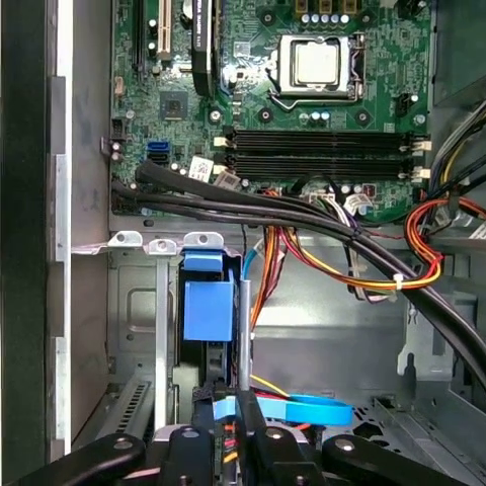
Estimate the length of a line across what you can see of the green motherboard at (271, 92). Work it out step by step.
Actual span ~ 24.6 cm
Opposite edges: (112, 92), (427, 92)
Apparent span = 427 - 112 = 315 px
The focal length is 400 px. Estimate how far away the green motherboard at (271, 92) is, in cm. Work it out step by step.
Depth = focal length * actual span / apparent span = 400 * 24.6 / 315 = 31.2 cm
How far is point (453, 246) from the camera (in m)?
0.271
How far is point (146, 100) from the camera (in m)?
0.314
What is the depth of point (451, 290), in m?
0.277
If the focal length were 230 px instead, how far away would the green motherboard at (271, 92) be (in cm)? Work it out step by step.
Depth = focal length * actual span / apparent span = 230 * 24.6 / 315 = 18.0 cm
